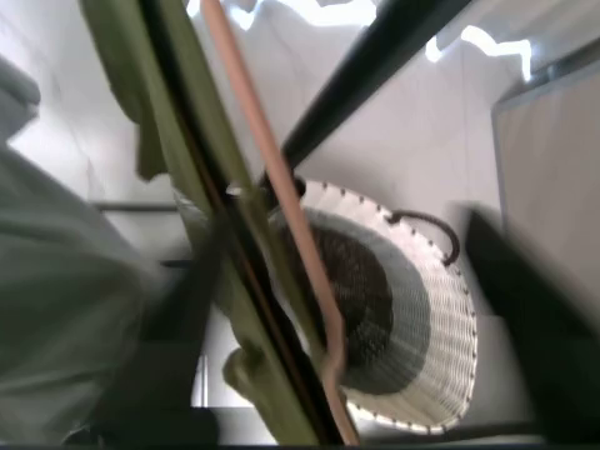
Report the depth value at point (384,386). I need it in cm. Return JSON.

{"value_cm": 87.3}

Depth to point (405,290), please. I need it in cm. Return JSON.

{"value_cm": 92.9}

Q: distance between point (454,115) and point (39,150)? I need it in cm. Return JSON.

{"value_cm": 116.6}

whats closer to the camera point (489,28) or point (110,133)
Return JSON.

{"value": "point (110,133)"}

Given 70 centimetres, is point (39,150) nearer the camera than that? Return JSON.

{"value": false}

is point (454,115) further away than 210 centimetres from cam
Return JSON.

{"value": false}

For the log: distance between point (110,133) and point (384,386)? I need it in cm. Return JSON.

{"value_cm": 89.5}

In this photo, does point (404,175) lie less than 200 centimetres from the point the shot was taken from? Return JSON.

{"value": true}

